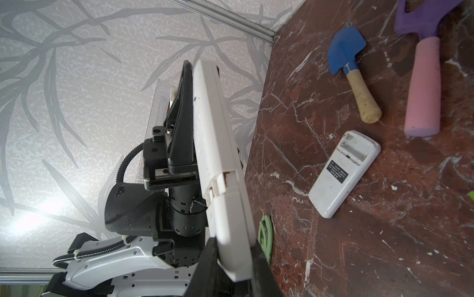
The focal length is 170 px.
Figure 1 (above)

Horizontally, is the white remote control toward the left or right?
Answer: Right
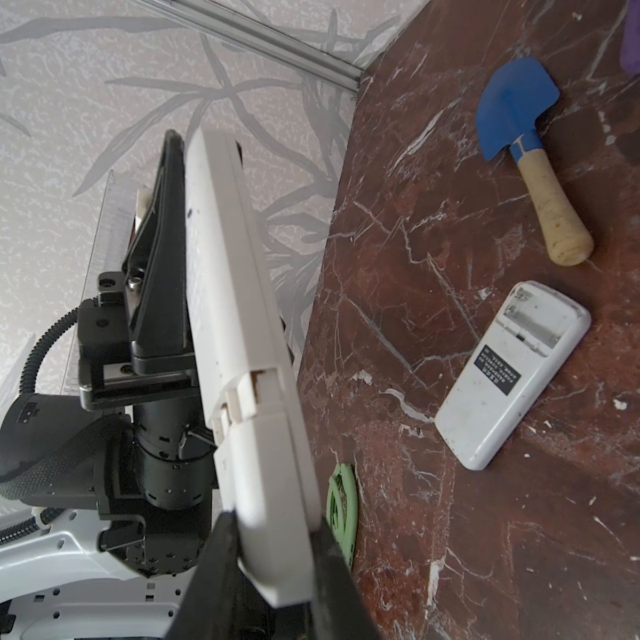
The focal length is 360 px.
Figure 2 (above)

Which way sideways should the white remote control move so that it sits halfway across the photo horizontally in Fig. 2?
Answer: Left
